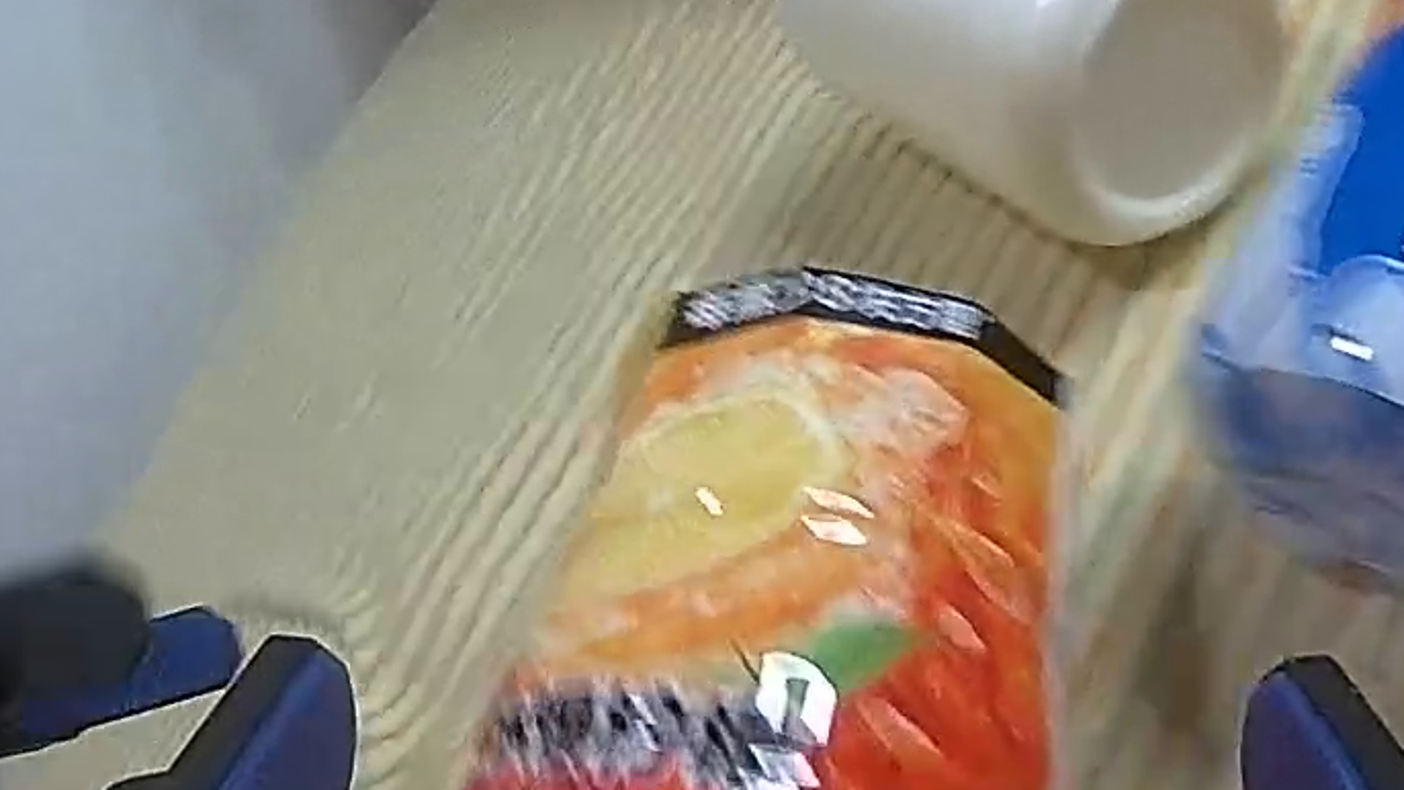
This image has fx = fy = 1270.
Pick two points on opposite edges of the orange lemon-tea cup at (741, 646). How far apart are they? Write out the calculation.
True size ≈ 7.1 cm
Edges: (539, 613), (1054, 699)
Size in the image = √((1054 - 539)² + (699 - 613)²) = 522 px
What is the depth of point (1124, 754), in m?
0.20
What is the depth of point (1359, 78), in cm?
18.2
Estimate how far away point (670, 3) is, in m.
0.45
